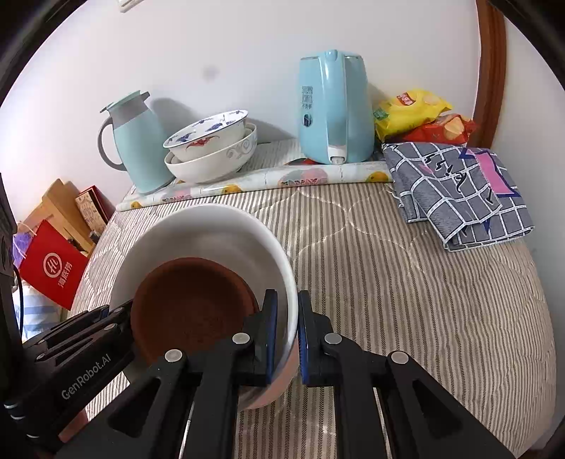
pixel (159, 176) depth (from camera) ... 42.0 cm
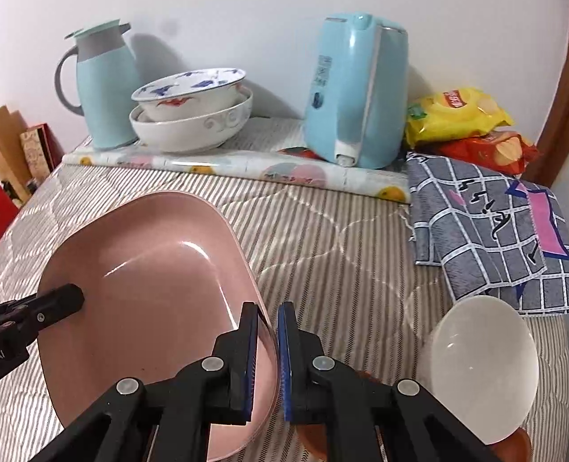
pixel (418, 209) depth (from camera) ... 27.8 cm
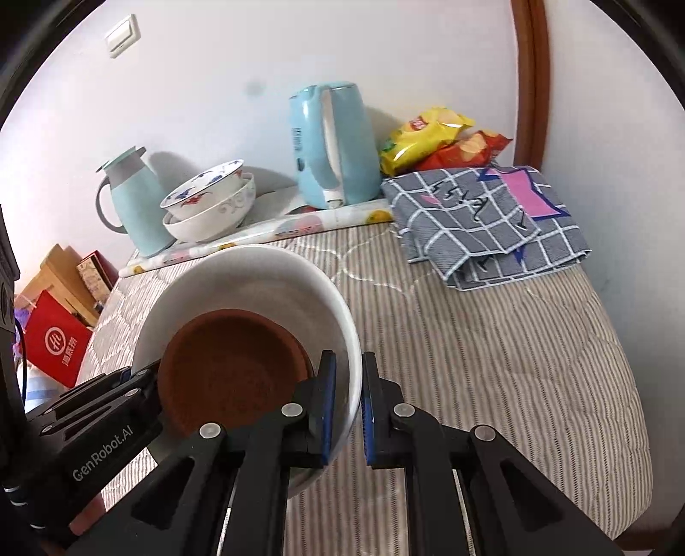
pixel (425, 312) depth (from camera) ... 28.0 cm
